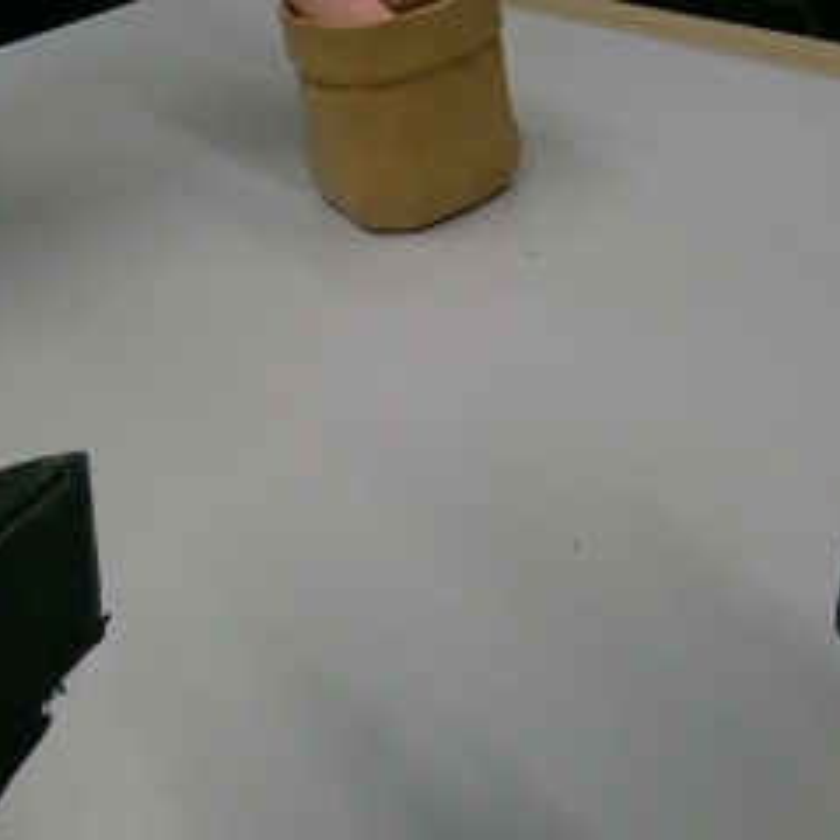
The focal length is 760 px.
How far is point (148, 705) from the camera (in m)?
0.168
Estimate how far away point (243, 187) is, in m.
0.335
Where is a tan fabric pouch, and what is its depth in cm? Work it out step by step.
Pixel: (404, 96)
Endpoints: (304, 124), (505, 92)
Apparent size = √((505 − 304)² + (124 − 92)²) = 204 px
Real size ≈ 7.4 cm
Distance = focal length × real size / apparent size = 760 × 7.4 / 204 = 27.6 cm
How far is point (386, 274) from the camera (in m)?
0.275
